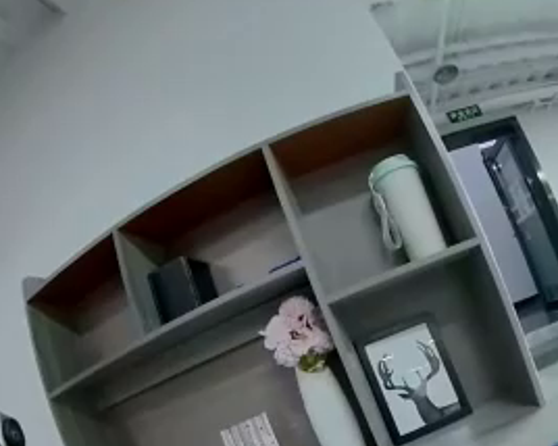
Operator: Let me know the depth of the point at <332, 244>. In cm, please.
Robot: It's 60.0cm away.
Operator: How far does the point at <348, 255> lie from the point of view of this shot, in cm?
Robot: 58.3cm, roughly.
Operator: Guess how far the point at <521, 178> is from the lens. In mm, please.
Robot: Estimated at 2985mm.
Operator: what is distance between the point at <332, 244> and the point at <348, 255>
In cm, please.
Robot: Close to 3.8cm.
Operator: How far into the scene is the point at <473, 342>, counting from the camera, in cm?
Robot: The depth is 45.2cm.
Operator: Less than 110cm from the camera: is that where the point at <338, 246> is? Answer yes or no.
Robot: yes
